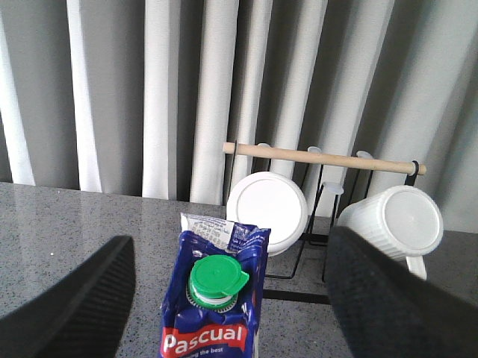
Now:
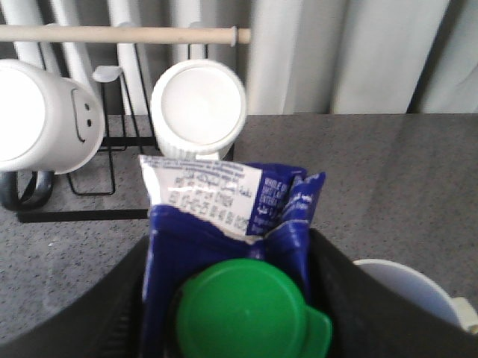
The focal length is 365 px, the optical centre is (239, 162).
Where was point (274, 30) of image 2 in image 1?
[407, 160]
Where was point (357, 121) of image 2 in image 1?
[460, 238]
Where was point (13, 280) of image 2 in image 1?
hidden
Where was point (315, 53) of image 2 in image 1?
[428, 179]
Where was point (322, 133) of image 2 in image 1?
hidden
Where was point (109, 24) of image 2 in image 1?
[276, 142]
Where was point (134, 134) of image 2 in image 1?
hidden
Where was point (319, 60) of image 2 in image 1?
[429, 185]
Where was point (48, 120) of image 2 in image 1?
[303, 217]
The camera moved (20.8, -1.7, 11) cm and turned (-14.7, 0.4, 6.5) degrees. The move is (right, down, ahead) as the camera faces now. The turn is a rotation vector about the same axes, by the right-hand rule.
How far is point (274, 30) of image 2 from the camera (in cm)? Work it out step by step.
In image 1: (407, 160)
Lens distortion: small
Corrected for the turn = (407, 160) rotated by (14.7, -0.4, -6.5) degrees = (404, 44)
Shift in x = 404 − 274 = 130 px
Pixels from centre = 404 − 239 = 165 px
Depth = (focal length × move right − pixels from centre × move ahead) ÷ shift = (365 × 20.8 − 165 × 11) ÷ 130 = (7592 − 1815) ÷ 130 = 5777 ÷ 130 = 44.4 cm
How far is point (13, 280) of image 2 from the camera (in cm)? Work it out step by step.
In image 1: hidden, so can't triangulate
Depth by eye ≈ 33.3 cm
